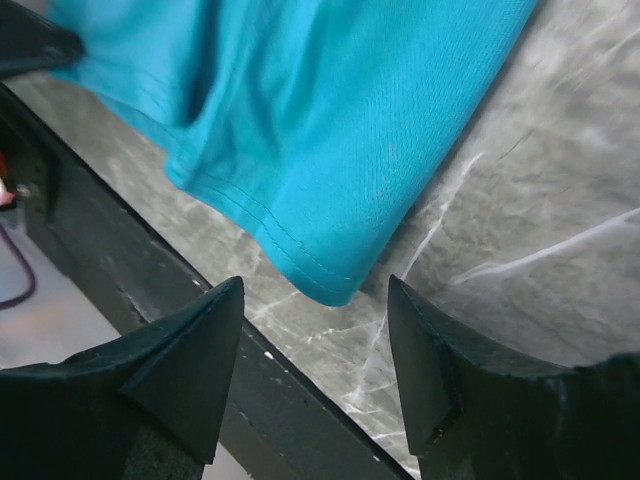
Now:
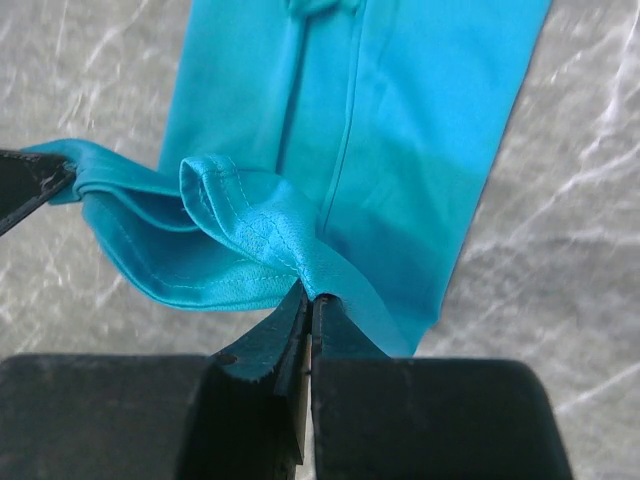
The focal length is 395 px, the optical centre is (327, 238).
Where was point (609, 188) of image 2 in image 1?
out of view
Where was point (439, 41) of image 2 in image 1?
out of view
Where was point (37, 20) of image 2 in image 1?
out of view
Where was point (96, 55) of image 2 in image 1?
out of view
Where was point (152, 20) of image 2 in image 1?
out of view
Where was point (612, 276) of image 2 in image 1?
out of view
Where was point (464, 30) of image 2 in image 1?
out of view
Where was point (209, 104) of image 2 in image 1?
out of view
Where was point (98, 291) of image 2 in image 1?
out of view
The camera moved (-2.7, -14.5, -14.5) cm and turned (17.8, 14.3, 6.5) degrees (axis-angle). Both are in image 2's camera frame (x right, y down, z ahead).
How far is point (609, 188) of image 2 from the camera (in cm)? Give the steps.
In image 1: out of view, so can't triangulate
Depth ≈ 22.3 cm
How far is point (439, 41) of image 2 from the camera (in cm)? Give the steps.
In image 1: out of view, so can't triangulate
Depth ≈ 23.6 cm
